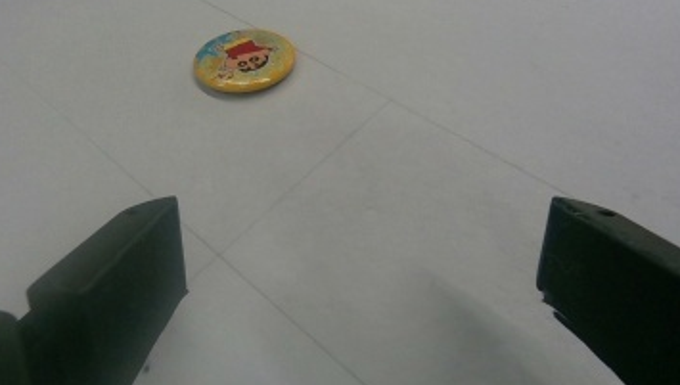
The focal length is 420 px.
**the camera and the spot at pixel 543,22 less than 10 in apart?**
Yes

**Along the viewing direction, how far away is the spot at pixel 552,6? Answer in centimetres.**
Approximately 21.4 cm.

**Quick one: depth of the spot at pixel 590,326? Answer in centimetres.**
Roughly 8.2 cm from the viewpoint.

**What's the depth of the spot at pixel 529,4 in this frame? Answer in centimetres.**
Roughly 21.5 cm.

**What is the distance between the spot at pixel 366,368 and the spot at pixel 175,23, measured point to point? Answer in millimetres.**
Just about 182 mm.

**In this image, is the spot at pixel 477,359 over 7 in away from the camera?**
No

